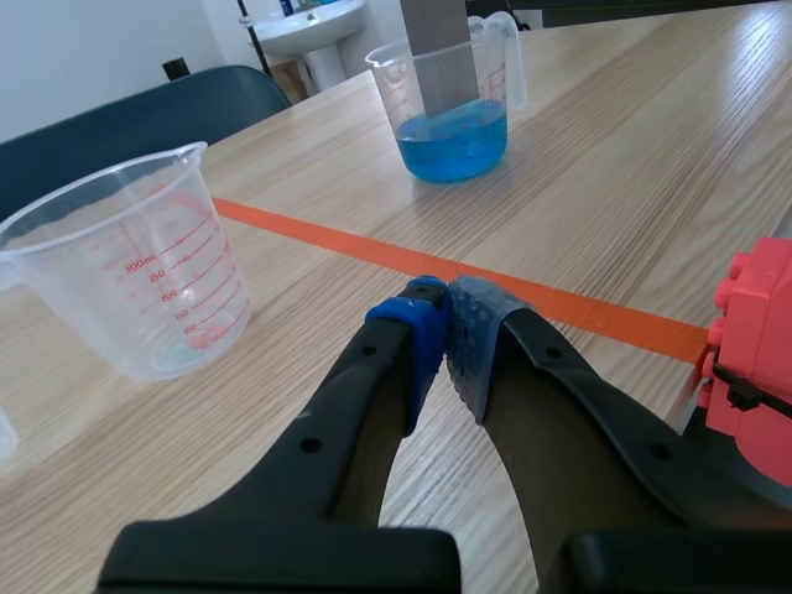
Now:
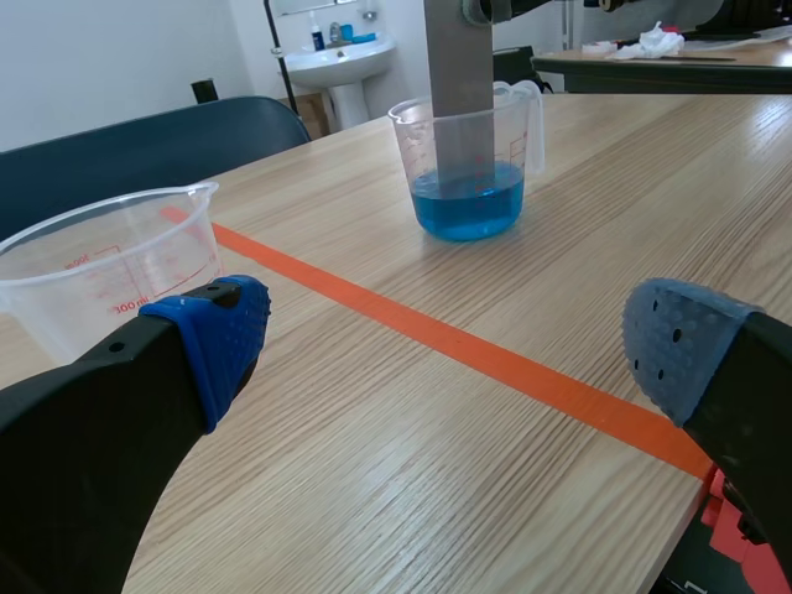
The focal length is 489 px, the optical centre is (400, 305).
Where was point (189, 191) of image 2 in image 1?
[179, 153]
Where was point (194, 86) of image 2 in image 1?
[166, 66]
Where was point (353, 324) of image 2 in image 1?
[353, 270]
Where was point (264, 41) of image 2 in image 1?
[230, 12]
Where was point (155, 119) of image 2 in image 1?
[132, 100]
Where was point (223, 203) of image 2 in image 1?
[214, 175]
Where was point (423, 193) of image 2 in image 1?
[409, 138]
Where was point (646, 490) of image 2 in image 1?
[643, 379]
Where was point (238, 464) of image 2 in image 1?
[259, 404]
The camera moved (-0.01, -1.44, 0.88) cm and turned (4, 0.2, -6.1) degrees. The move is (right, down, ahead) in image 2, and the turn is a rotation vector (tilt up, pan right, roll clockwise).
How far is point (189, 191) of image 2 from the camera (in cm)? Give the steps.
Match in image 1: (179, 153)
Lens distortion: small
With the camera's turn undone = (179, 153) rotated by (-4, -0.2, 6.1) degrees = (197, 167)
Shift in y = 167 - 191 = -24 px
Pixels from centre = 167 - 305 = -138 px
Depth = (focal length * move down - pixels from centre * move ahead) / shift = (489 * (-1.44) - (-138) * 0.88) / (-24) = (-704.16 - (-121.44)) / (-24) = -582.72 / (-24) = 24.3 cm
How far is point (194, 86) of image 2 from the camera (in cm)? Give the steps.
Match in image 1: (166, 66)
Lens distortion: small
With the camera's turn undone = (166, 66) rotated by (-4, -0.2, 6.1) degrees = (196, 84)
Shift in x = 196 - 194 = 2 px, too small to triangulate
Depth: about 194.6 cm
